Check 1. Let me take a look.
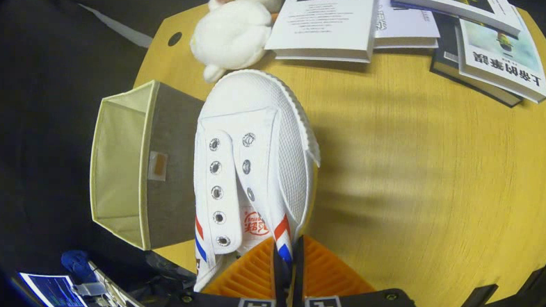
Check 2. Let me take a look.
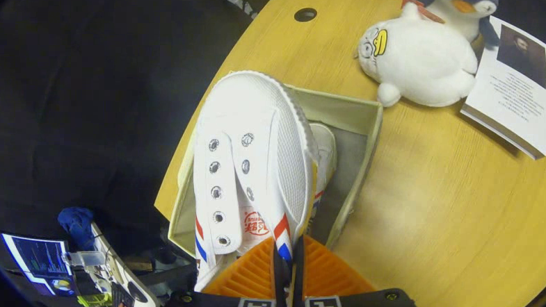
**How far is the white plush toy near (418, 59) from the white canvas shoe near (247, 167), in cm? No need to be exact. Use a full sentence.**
The segment joining the white plush toy near (418, 59) and the white canvas shoe near (247, 167) has a length of 29 cm.

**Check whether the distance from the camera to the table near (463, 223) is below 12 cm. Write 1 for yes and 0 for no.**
0

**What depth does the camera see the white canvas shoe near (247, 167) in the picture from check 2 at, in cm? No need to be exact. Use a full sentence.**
In camera coordinates, the white canvas shoe near (247, 167) in the picture from check 2 has a depth of 13 cm.

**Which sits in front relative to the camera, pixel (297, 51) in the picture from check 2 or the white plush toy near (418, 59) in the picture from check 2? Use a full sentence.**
Between pixel (297, 51) in the picture from check 2 and the white plush toy near (418, 59) in the picture from check 2, the lens is nearest to the white plush toy near (418, 59) in the picture from check 2.

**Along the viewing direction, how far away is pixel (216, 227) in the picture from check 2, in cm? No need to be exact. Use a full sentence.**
From where the picture was taken, pixel (216, 227) in the picture from check 2 is about 13 cm away.

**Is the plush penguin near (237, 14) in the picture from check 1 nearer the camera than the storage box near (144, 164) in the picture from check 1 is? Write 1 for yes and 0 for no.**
0

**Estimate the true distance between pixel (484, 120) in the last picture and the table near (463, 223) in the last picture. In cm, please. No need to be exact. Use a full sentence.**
distance from pixel (484, 120) in the last picture to the table near (463, 223) in the last picture is roughly 20 cm

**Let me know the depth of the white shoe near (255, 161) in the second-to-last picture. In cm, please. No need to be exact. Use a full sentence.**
The white shoe near (255, 161) in the second-to-last picture appears at a camera distance of 13 cm.

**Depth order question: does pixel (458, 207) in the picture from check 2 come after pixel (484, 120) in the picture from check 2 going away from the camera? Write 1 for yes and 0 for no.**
1

